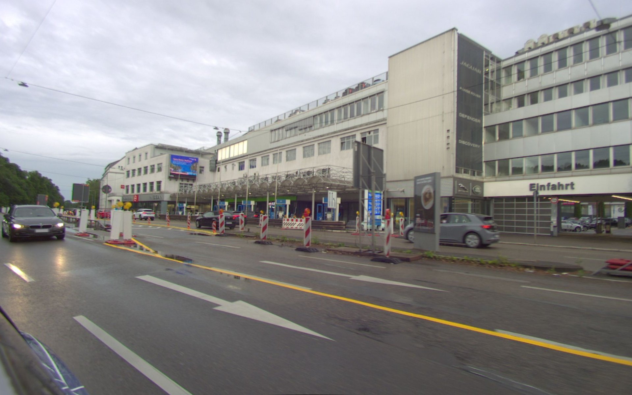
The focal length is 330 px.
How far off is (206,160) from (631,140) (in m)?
70.2

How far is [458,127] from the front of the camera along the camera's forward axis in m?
31.4

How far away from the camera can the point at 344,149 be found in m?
42.7

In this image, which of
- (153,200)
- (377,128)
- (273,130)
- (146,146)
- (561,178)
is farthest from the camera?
(146,146)

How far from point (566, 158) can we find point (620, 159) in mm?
4558

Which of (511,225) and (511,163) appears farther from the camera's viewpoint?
(511,163)

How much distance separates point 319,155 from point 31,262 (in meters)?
39.9

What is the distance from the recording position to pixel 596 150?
29.3m

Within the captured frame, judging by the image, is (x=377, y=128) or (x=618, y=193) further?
(x=377, y=128)

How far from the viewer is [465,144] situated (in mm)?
32157

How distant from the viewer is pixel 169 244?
12293 mm

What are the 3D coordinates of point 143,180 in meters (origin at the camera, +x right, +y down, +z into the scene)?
(-39.95, -3.76, 78.17)

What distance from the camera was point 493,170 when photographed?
3527 cm

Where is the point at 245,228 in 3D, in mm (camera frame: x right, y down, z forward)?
(-3980, 1893, 20038)

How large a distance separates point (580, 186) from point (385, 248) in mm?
25337

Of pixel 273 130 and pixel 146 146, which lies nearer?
pixel 273 130

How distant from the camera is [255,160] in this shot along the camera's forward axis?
61.3 m

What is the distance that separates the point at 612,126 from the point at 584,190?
5074 mm

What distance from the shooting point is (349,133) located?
41.9 m

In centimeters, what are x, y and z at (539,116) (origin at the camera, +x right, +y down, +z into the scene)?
(2089, -706, 2998)

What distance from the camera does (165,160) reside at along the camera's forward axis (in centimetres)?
7017

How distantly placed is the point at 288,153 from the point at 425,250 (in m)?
44.5

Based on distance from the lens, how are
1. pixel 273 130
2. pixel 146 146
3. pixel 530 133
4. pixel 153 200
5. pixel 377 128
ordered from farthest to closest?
pixel 146 146 > pixel 153 200 > pixel 273 130 > pixel 377 128 > pixel 530 133
